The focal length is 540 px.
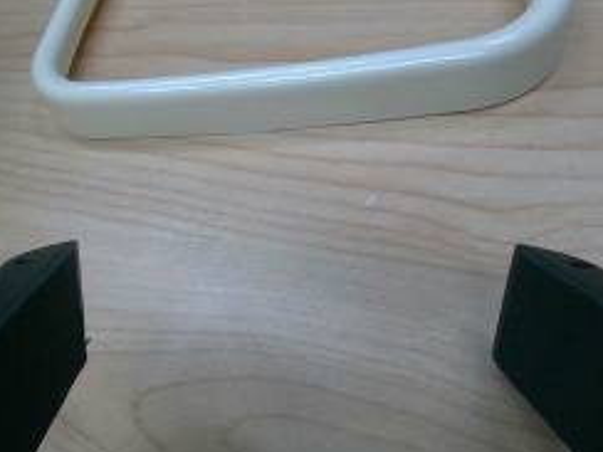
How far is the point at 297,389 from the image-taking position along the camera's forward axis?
11.1 centimetres

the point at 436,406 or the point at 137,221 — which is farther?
the point at 137,221

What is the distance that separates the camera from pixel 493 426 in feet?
0.336

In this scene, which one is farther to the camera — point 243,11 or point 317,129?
point 243,11

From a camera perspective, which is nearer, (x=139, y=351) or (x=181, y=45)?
(x=139, y=351)

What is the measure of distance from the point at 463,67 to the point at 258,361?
0.283 feet

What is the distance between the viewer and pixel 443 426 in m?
0.103

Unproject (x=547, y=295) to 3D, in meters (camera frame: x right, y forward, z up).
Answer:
(0.035, 0.082, -0.010)

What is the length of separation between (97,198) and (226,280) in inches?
1.98

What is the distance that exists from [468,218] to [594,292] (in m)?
0.054

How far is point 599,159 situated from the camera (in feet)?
0.436

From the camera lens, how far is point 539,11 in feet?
0.461

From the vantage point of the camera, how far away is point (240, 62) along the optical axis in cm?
17.4

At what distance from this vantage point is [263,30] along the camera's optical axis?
0.182m

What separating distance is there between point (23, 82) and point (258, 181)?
109 mm

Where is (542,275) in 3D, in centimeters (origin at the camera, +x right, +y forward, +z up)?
(3.5, 8.3, -0.7)

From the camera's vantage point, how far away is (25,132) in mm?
172

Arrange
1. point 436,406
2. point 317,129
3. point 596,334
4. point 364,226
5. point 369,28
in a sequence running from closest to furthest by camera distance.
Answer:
point 596,334
point 436,406
point 364,226
point 317,129
point 369,28

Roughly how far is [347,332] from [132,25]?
14.7 cm

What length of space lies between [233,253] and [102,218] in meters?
0.042

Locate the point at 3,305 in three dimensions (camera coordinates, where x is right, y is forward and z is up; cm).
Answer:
(-4.1, 6.8, -1.1)

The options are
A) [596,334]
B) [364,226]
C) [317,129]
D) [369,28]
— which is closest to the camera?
[596,334]

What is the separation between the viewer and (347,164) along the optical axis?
5.64 inches
